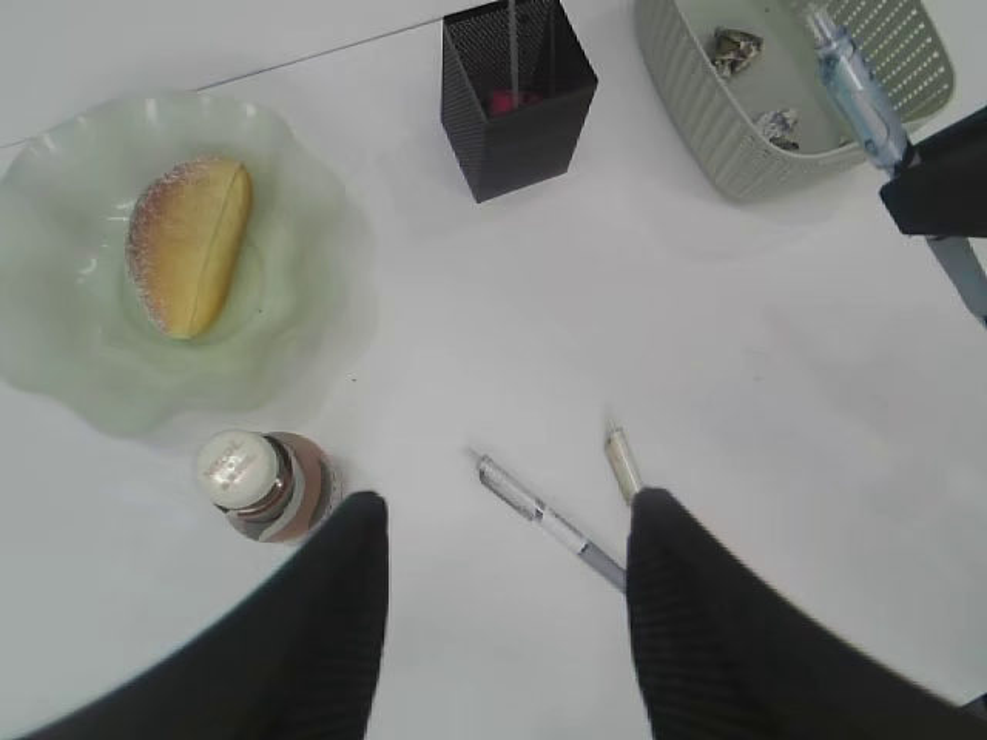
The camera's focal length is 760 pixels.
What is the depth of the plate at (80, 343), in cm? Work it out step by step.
True size ≈ 20.4 cm
Edges: (171, 93), (171, 415)
Apparent size = 415 - 93 = 322 px
Distance from the camera = focal length × true size / apparent size = 760 × 20.4 / 322 = 48.1 cm
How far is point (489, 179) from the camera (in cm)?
50.6
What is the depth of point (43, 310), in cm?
45.9
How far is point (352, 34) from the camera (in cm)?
56.8
